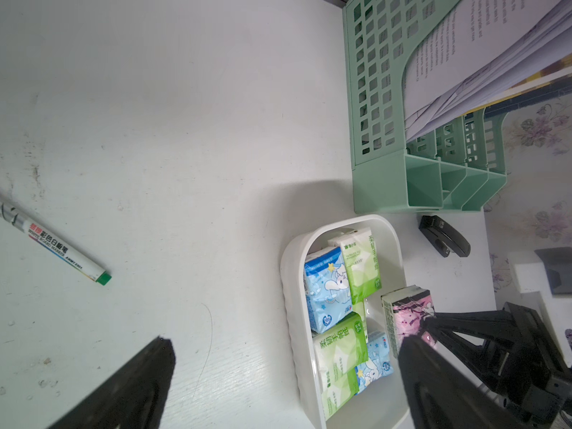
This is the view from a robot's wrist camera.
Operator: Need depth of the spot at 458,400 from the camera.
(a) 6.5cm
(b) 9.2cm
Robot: (a) 6.5cm
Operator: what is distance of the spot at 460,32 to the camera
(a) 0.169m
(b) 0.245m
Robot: (b) 0.245m
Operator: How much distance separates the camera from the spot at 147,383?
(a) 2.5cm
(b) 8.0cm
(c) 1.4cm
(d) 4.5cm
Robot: (b) 8.0cm
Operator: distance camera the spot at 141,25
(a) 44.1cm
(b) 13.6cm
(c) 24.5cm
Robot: (c) 24.5cm
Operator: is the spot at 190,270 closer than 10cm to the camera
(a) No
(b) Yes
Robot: (a) No
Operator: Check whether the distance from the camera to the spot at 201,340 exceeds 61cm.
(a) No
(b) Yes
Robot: (a) No
